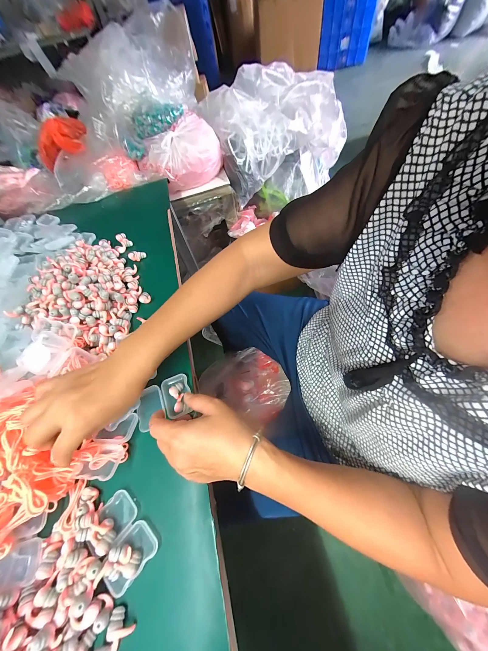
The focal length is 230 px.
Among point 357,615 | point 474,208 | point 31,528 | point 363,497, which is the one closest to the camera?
point 474,208

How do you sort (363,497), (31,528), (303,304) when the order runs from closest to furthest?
(363,497) < (31,528) < (303,304)

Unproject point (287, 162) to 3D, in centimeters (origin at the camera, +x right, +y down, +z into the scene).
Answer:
(14.9, -55.5, 76.6)

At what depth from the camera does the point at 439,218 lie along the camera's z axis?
16.2 centimetres

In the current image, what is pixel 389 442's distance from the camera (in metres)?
0.232

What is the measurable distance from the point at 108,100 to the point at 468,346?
0.956 m

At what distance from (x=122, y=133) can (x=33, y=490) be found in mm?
836

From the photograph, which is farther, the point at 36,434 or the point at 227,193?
the point at 227,193

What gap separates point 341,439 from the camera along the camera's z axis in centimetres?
32.4

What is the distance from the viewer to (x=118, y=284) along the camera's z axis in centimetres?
39.9

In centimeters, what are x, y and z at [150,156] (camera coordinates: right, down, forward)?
(-26.7, -48.1, 64.0)

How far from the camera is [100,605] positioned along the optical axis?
0.707 feet

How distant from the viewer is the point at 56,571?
229 millimetres

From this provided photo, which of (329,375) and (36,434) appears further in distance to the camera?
(329,375)

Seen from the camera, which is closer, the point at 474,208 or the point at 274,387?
the point at 474,208

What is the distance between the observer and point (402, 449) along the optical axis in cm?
21.8

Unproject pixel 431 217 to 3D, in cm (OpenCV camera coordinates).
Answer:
(13.6, -7.9, 16.4)

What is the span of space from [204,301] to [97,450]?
0.742ft

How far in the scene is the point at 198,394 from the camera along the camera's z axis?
0.277 m

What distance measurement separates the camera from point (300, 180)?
2.612 ft

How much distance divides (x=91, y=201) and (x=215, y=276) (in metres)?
0.561

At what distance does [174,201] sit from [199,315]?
579 millimetres

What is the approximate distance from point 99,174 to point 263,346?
2.069 feet
